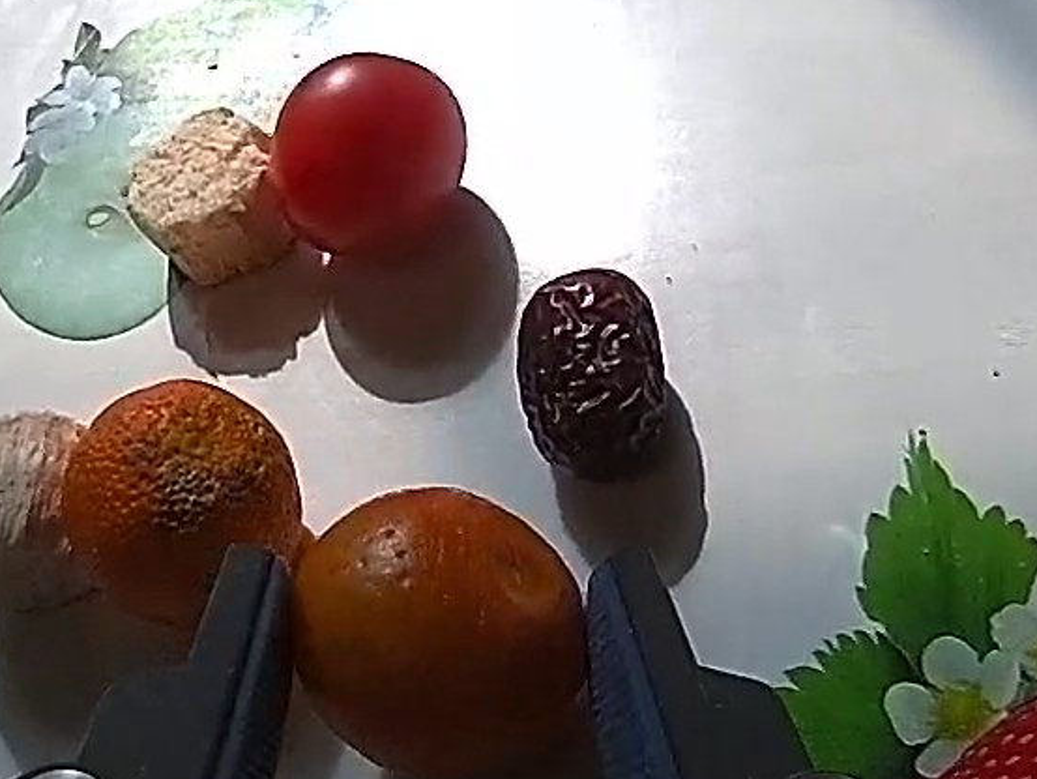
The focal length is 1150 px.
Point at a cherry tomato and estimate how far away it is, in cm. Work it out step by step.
Position in the image: (365, 158)
Endpoints: (368, 55), (368, 249)
Size in pixels = 249 - 55 = 194 px
Real size: about 2.9 cm
Distance from the camera = focal length * real size / size in pixels = 1150 * 2.9 / 194 = 17.2 cm
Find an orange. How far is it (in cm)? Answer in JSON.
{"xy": [438, 613], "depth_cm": 11.1}
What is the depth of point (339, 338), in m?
0.174
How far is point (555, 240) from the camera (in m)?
0.175
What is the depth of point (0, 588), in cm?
14.7
